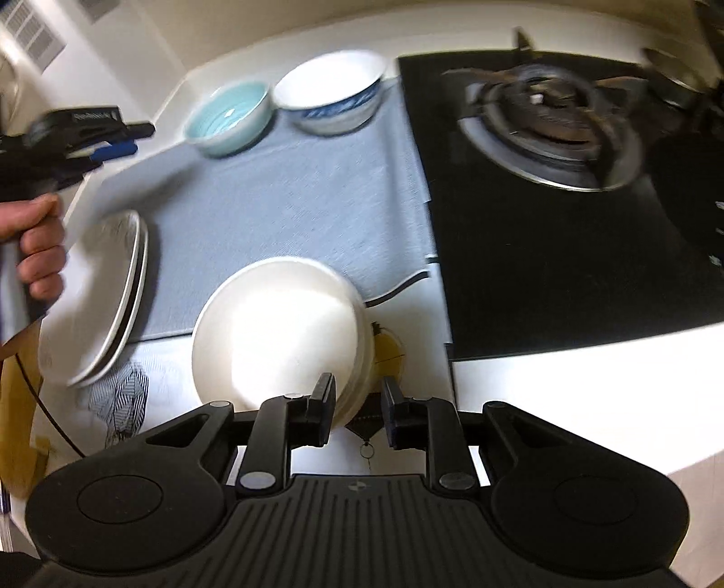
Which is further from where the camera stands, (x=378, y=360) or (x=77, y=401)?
(x=77, y=401)

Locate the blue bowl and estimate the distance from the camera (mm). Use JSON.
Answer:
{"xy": [228, 118], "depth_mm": 379}

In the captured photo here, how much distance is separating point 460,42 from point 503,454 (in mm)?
534

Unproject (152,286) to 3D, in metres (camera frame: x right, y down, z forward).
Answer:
(-0.219, -0.014, 0.322)

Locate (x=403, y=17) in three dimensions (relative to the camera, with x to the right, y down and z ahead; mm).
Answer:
(73, -427, 377)

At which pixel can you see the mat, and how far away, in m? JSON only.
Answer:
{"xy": [316, 203], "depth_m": 0.298}

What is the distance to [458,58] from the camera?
35.3 cm

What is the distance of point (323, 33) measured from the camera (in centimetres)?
40.7

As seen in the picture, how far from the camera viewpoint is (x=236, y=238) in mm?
312

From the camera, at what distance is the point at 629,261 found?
0.669 feet

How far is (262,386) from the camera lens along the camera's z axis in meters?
0.19

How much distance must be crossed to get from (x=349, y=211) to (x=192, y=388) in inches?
8.03

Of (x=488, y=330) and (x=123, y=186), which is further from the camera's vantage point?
(x=123, y=186)

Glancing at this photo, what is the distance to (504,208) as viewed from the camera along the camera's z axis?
9.86 inches

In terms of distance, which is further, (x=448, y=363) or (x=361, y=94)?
(x=361, y=94)

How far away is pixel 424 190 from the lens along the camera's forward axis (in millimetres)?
276

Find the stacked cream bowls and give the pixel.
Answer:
(276,343)

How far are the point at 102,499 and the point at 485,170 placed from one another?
12.49 inches

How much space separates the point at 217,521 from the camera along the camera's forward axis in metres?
0.04

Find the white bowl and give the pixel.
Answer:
(330, 91)

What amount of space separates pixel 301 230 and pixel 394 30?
385 mm
